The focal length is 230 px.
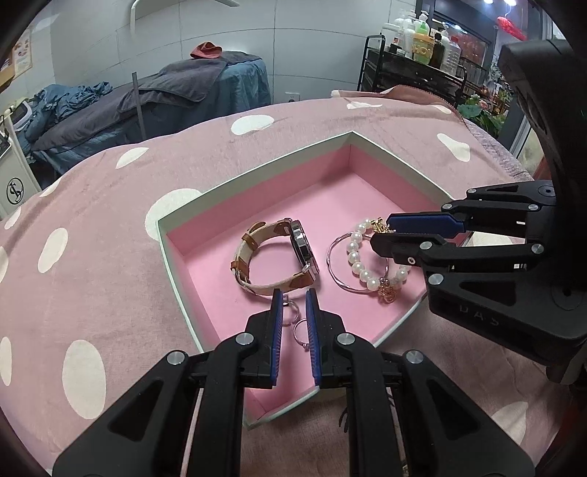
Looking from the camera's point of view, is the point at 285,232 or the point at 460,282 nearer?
the point at 460,282

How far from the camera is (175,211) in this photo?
0.494 feet

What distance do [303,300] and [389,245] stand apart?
2.77 inches

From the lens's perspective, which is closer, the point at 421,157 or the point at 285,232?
the point at 285,232

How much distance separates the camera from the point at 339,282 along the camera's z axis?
162 millimetres

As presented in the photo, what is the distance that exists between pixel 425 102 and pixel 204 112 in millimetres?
662

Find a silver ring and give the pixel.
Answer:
[302, 332]

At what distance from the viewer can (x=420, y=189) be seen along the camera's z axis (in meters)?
0.168

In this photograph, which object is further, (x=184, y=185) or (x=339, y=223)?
(x=184, y=185)

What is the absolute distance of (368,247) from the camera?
0.179 meters

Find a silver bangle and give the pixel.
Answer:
(328, 264)

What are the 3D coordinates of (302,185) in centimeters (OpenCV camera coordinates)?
(0.9, -4.9, 21.4)

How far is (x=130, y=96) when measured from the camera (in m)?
0.523

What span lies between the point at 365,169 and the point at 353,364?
197 mm

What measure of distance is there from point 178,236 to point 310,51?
126.6 cm

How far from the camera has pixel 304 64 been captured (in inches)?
38.49

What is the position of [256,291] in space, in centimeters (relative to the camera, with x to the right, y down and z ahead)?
(-2.4, 3.7, 14.8)

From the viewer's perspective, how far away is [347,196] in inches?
8.47

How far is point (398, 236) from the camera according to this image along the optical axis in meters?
0.126

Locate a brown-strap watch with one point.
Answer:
[278, 257]
